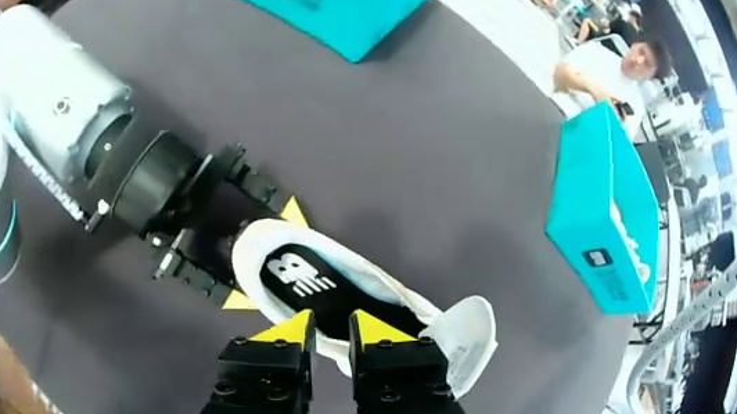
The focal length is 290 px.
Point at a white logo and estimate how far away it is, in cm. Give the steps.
Location: (291, 269)
Edge pixels: (277, 259), (320, 291)
Size in pixels = √((320 − 277)² + (291 − 259)²) = 54 px
Physical size ≈ 4.9 cm
Distance = focal length × physical size ÷ size in pixels = 290 × 4.9 ÷ 54 = 26.3 cm
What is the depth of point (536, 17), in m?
2.329
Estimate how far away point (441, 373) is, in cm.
7.4
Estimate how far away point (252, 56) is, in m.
0.345
